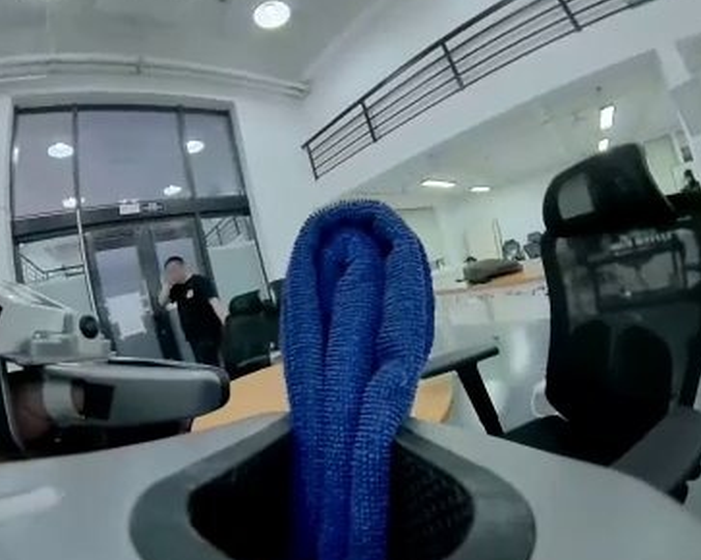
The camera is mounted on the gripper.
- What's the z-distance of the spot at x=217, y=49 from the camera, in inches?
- approximately 141.8 in
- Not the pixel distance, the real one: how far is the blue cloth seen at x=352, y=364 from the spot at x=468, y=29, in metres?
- approximately 4.464 m
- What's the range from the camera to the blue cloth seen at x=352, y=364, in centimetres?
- approximately 8.9 cm
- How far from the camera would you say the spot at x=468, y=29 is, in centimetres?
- approximately 285.1 cm
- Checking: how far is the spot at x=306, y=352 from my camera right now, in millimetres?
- approximately 94 mm
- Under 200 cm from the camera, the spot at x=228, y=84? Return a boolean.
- false
